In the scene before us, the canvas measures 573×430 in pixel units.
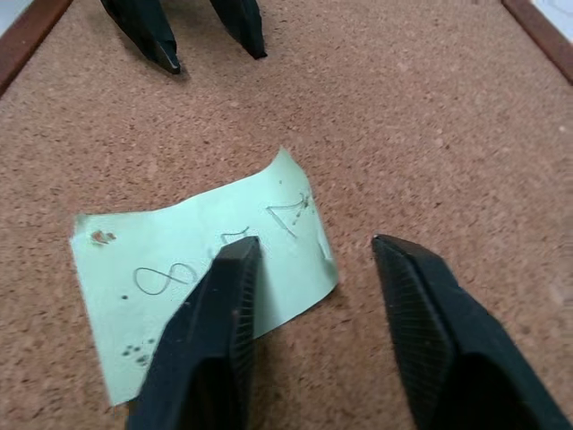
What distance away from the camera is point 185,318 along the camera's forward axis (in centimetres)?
6.5

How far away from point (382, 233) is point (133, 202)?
81 mm

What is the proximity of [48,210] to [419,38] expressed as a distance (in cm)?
19.1

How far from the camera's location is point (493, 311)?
0.098 meters

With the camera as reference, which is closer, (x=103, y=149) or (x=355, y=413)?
(x=355, y=413)

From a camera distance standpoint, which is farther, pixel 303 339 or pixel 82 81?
pixel 82 81

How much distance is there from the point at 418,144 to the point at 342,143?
0.100ft

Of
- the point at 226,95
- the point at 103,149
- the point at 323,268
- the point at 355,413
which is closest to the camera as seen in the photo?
the point at 355,413

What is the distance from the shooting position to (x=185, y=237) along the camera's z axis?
10.8 cm

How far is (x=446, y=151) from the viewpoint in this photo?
0.450ft

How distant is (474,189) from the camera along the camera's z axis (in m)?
0.126

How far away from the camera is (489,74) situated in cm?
17.1

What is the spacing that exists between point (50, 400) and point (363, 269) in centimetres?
8.6

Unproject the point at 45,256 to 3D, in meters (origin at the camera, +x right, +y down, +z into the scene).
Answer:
(-0.069, 0.012, 0.102)

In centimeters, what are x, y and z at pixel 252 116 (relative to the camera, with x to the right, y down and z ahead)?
(-1.2, -4.0, 14.4)

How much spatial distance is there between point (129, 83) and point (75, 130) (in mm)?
33

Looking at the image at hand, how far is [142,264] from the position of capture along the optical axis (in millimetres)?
102

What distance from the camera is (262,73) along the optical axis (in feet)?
0.532

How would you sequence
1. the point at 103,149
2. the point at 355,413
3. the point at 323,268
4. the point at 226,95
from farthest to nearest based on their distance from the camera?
the point at 226,95
the point at 103,149
the point at 323,268
the point at 355,413

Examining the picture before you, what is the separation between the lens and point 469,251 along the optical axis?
111 millimetres

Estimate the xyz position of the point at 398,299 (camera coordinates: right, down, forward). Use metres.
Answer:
(0.028, 0.020, 0.083)

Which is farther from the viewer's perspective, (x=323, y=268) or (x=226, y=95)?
(x=226, y=95)

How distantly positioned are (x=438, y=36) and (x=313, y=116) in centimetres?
10.2
